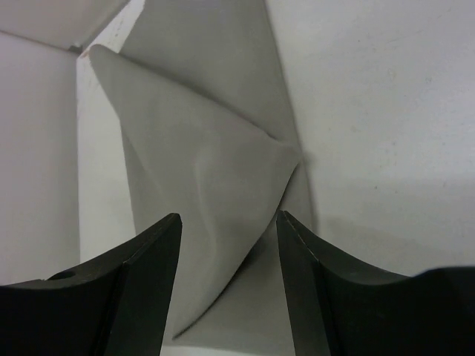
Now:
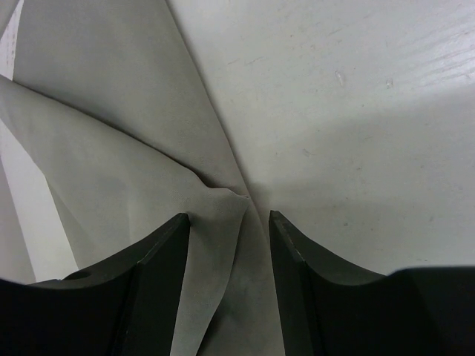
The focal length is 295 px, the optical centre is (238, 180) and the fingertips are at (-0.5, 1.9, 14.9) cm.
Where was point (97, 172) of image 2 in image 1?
[175, 130]
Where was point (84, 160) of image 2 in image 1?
[166, 119]
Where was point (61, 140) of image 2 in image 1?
[150, 102]
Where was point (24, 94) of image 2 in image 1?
[126, 65]
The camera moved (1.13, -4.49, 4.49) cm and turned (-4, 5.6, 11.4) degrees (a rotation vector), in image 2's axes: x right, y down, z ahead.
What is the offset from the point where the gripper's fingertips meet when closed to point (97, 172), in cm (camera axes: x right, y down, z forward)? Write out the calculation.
Same point in image 1: (175, 130)
Lens distortion: small
With the camera's turn undone = (175, 130) rotated by (4, -5.6, -11.4) degrees = (132, 124)
Disparity in y = 124 - 172 = -48 px
Pixels from centre = 124 - 180 = -56 px
Depth = (focal length · move down - pixels from centre · move ahead) / disparity = (295 · (-4.49) - (-56) · 4.49) / (-48) = (-1324.55 - (-251.44)) / (-48) = -1073.11 / (-48) = 22.4 cm
Right of the camera = (x - centre x) · depth / focal length = (97 - 238) · 22.4 / 295 = -10.7 cm
Down from the camera = (y - centre y) · depth / focal length = (172 - 180) · 22.4 / 295 = -0.6 cm
Offset = (right, down, depth) - fingertips = (-10.7, -0.6, 22.4) - (-0.5, 1.9, 14.9) = (-10.2, -2.5, 7.5) cm
Would closing now pinch that exact spot? no
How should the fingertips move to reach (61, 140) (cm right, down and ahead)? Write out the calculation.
Same point in image 1: (150, 102)
Lens distortion: small
With the camera's turn undone = (150, 102) rotated by (4, -5.6, -11.4) degrees = (99, 99)
Disparity in y = 99 - 140 = -41 px
Pixels from centre = 99 - 180 = -81 px
Depth = (focal length · move down - pixels from centre · move ahead) / disparity = (295 · (-4.49) - (-81) · 4.49) / (-41) = (-1324.55 - (-363.69)) / (-41) = -960.86 / (-41) = 23.4 cm
Right of the camera ≈ -14.3 cm
Down from the camera ≈ -3.2 cm
Offset = (right, down, depth) - fingertips = (-14.3, -3.2, 23.4) - (-0.5, 1.9, 14.9) = (-13.8, -5.1, 8.5) cm
Would closing now pinch that exact spot? no
